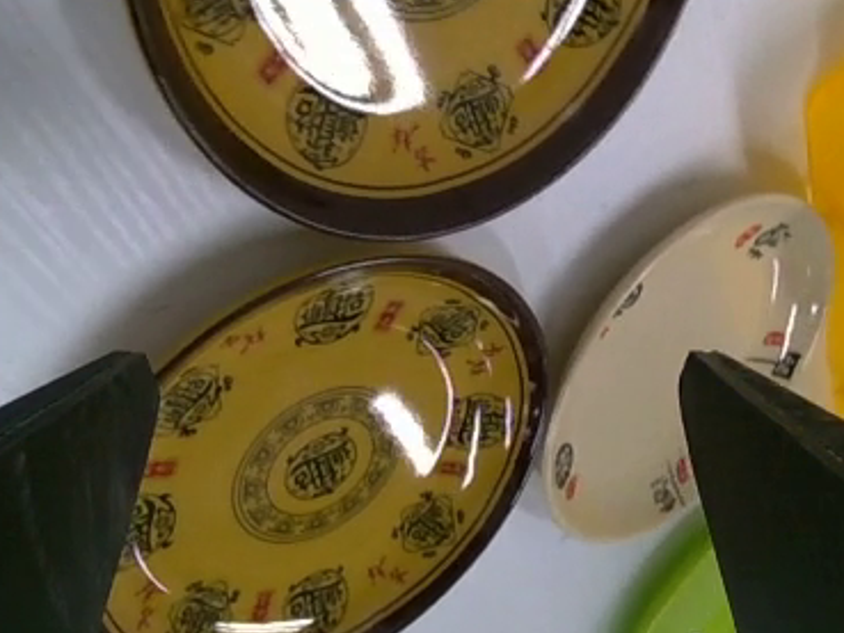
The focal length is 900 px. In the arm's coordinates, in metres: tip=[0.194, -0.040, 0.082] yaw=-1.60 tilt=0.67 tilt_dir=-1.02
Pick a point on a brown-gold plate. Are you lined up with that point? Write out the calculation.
Brown-gold plate: at (316, 476)
Spot straight below the gripper: (231, 195)
Error right in the picture ≈ 0.013 m
Error up in the picture ≈ -0.095 m
Picture right, in the arm's axes = (cos(yaw), sin(yaw)) = (cos(-1.60), sin(-1.60)) = (-0.029, -1.000)
Picture up, in the arm's axes = (-sin(yaw), cos(yaw)) = (1.000, -0.029)
Move = error right × picture right + error up × picture up = 0.013 × (-0.029, -1.000) + (-0.095) × (1.000, -0.029) = (-0.095, -0.010) m
Goal = tip + move = (0.194, -0.040) + (-0.095, -0.010) = (0.099, -0.050) m
Length of the move = √((-0.095)² + (-0.010)²) = 0.096 m
Lined up (within 0.02 m)? 0.096 ≥ 0.02, so no
